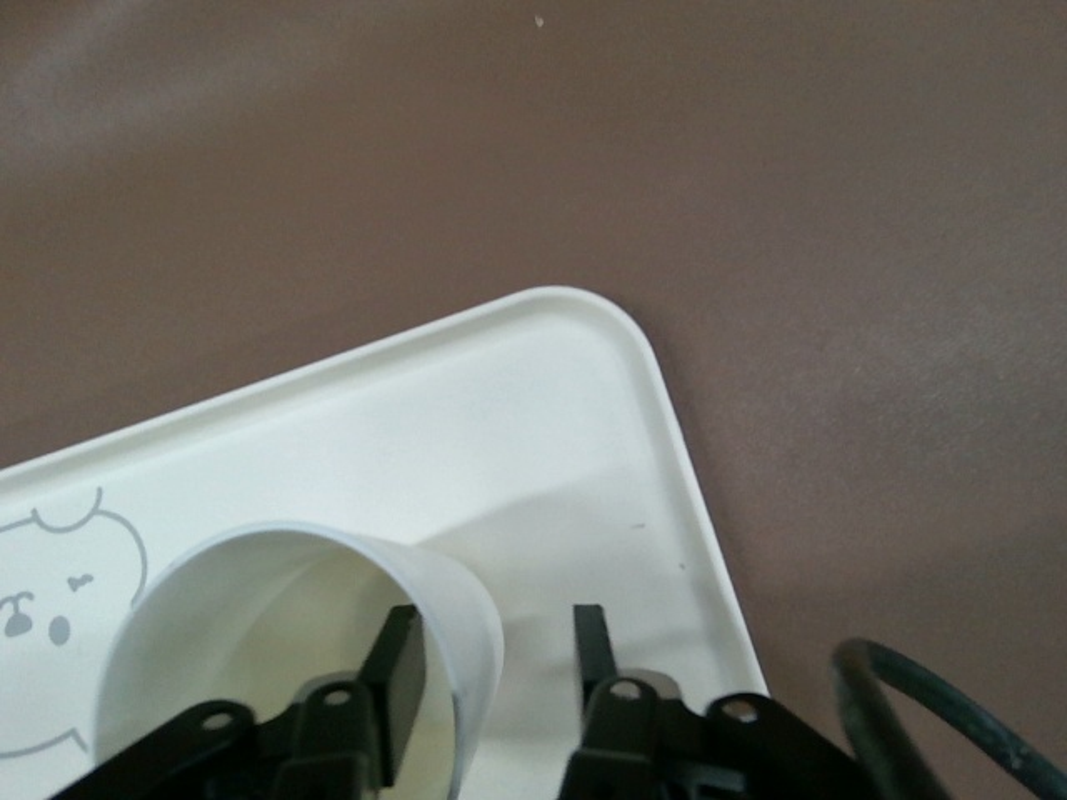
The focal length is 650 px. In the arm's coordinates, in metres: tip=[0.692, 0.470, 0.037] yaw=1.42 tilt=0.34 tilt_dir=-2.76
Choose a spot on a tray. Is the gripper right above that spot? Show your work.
Tray: pixel (500, 400)
Spot straight below the gripper: (494, 637)
Error right in the image ≈ -0.005 m
Error up in the image ≈ 0.068 m
Image right, in the arm's axes = (cos(yaw), sin(yaw)) = (cos(1.42), sin(1.42)) = (0.150, 0.989)
Image up, in the arm's axes = (-sin(yaw), cos(yaw)) = (-0.989, 0.150)
Move = error right × image right + error up × image up = -0.005 × (0.150, 0.989) + 0.068 × (-0.989, 0.150) = (-0.068, 0.005) m
New position = tip + move = (0.692, 0.470) + (-0.068, 0.005) = (0.624, 0.475) m
Distance to move = √((-0.068)² + 0.005²) = 0.068 m
Lined up (within 0.02 m)? 0.068 ≥ 0.02, so no
